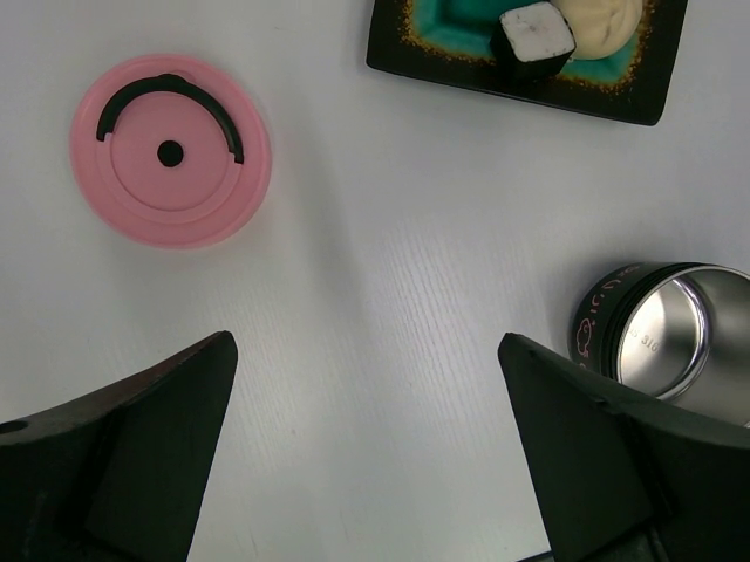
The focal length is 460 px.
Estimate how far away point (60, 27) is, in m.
0.29
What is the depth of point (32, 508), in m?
0.06
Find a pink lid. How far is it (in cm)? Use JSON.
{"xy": [170, 152], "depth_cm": 28.9}
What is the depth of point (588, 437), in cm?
9.1
